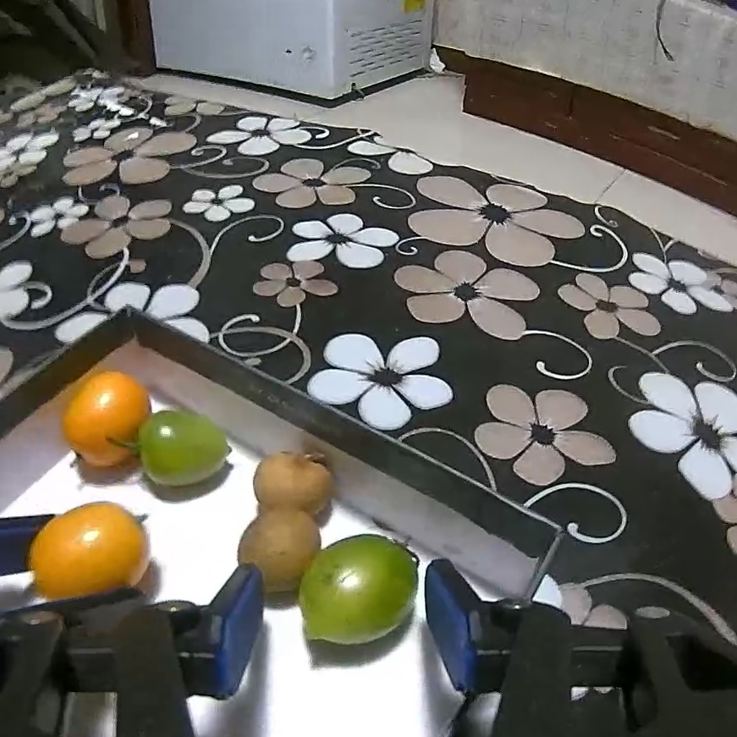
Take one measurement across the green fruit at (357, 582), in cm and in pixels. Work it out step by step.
True size: about 3.1 cm
Edge pixels: (357, 535), (357, 645)
Apparent size = 645 - 535 = 110 px
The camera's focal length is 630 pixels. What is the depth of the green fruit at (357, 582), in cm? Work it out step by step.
Depth = focal length * true size / apparent size = 630 * 3.1 / 110 = 17.8 cm
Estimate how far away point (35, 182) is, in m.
0.400
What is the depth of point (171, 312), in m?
0.292
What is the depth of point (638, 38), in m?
1.179
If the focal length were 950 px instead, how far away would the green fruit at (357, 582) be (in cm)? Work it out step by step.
Depth = focal length * true size / apparent size = 950 * 3.1 / 110 = 26.8 cm
